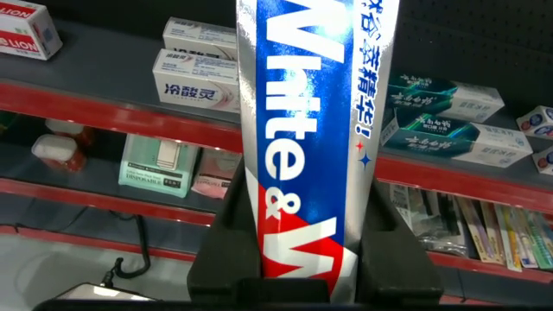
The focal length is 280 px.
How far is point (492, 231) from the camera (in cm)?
85.3
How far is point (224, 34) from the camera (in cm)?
40.1
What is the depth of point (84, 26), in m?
0.448
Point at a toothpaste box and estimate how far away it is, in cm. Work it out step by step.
Location: (423, 133)
Endpoints: (453, 158), (460, 121)
Apparent span = sqrt((460 - 453)^2 + (158 - 121)^2) = 38 px
True span: about 5.8 cm
Depth = focal length * true span / apparent span = 280 * 5.8 / 38 = 42.7 cm
